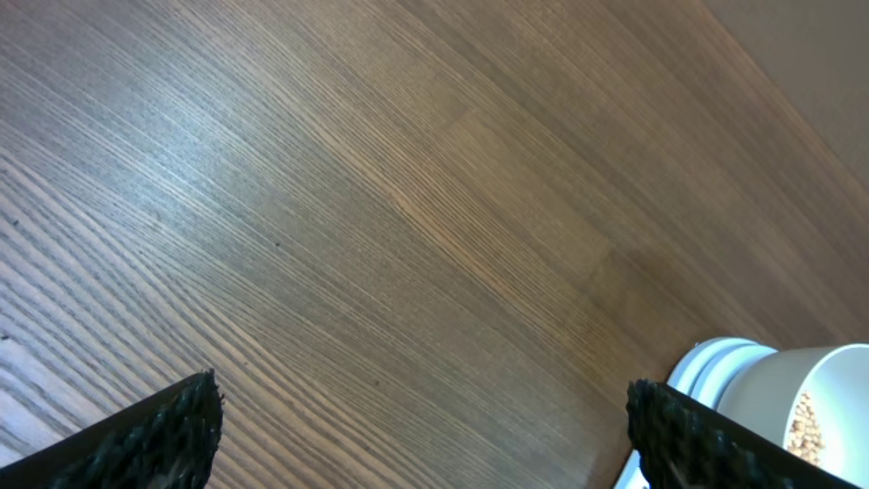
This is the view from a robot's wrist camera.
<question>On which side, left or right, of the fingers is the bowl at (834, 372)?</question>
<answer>Right.</answer>
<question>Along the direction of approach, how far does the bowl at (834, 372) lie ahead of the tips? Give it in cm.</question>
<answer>18.5 centimetres.</answer>
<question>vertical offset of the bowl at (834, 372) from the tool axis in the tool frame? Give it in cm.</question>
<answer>Down: 16.0 centimetres.</answer>
